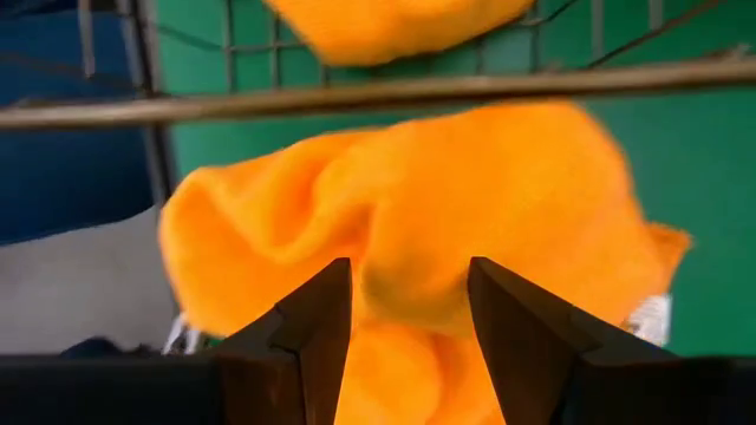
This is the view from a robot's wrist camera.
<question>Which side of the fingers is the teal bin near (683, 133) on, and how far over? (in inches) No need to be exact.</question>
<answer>Approximately 5 in to the right.</answer>
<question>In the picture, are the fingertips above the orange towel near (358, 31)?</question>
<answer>No.</answer>
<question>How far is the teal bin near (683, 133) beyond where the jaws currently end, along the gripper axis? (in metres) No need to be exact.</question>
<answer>Approx. 0.08 m.</answer>
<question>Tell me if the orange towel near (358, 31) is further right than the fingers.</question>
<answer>no</answer>
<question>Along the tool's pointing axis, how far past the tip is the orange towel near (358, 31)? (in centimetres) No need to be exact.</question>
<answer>Around 7 cm to go.</answer>
